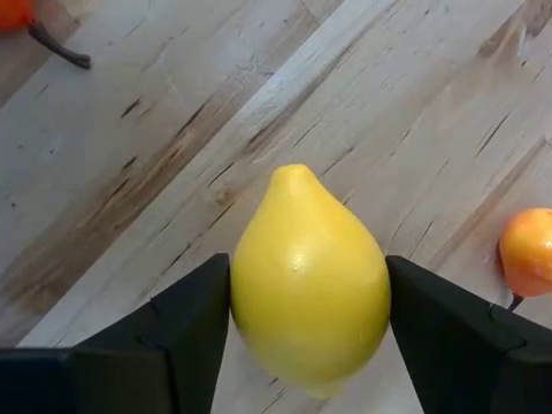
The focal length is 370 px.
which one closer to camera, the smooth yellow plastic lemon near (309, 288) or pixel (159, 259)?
smooth yellow plastic lemon near (309, 288)

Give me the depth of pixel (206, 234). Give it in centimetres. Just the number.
11.5

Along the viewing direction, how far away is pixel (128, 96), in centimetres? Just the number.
10.1

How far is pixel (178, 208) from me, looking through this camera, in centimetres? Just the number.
11.1

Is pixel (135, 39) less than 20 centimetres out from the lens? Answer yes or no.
yes

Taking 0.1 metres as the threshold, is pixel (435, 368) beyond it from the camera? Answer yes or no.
no

